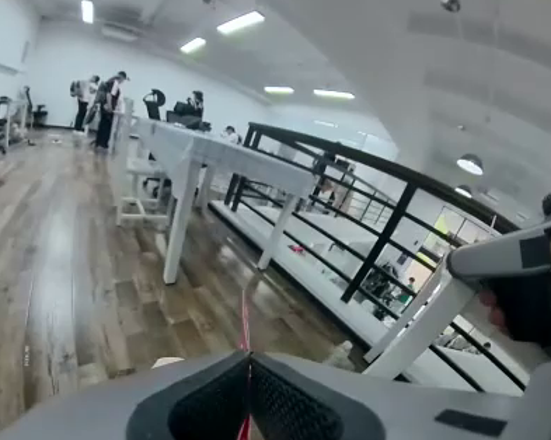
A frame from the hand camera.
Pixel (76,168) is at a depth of 6 feet.
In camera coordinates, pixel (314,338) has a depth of 3 feet.
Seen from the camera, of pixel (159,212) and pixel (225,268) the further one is pixel (159,212).
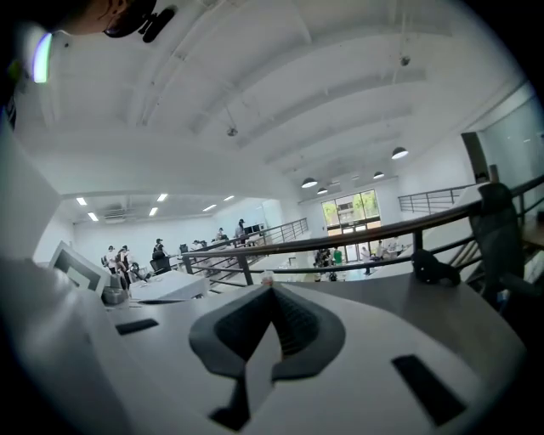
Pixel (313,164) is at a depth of 17 feet.
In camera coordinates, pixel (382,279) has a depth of 2 feet.
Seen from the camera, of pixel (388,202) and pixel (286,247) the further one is pixel (388,202).
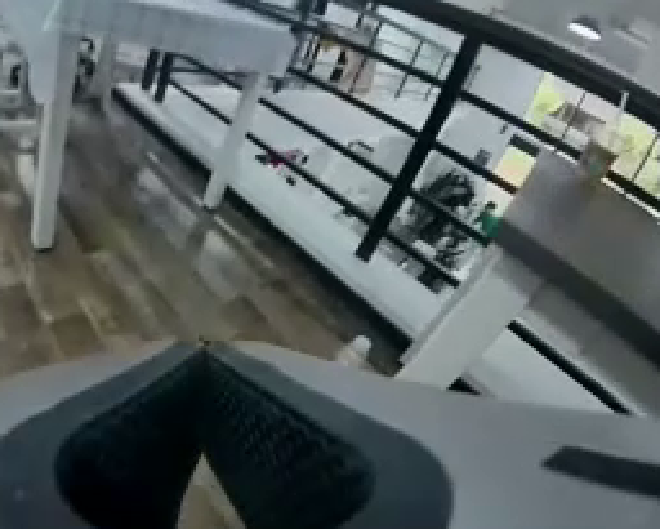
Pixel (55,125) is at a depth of 2 feet.
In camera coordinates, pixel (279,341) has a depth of 4 feet.
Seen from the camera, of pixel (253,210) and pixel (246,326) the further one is pixel (253,210).
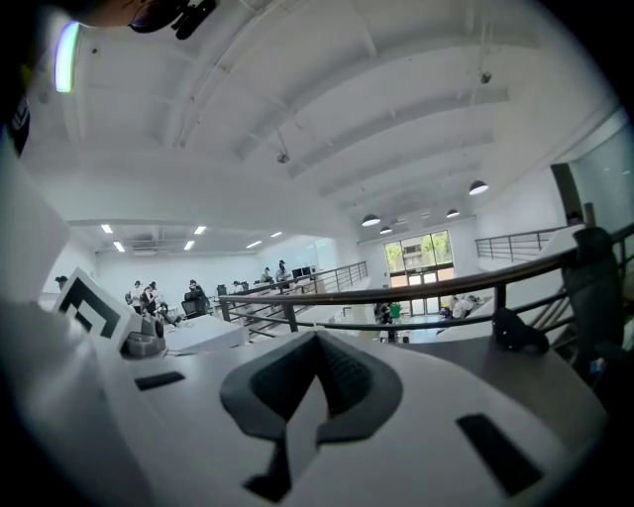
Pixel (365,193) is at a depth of 16 feet.
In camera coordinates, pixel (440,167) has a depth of 12 feet.
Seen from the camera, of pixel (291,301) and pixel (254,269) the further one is pixel (254,269).
